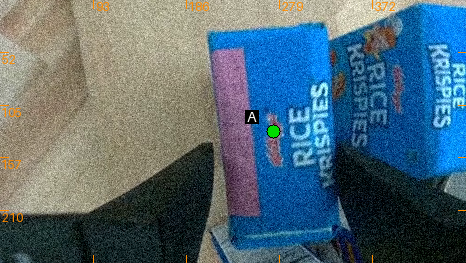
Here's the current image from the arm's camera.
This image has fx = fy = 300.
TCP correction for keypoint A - left: 0.2 cm, up: 1.4 cm
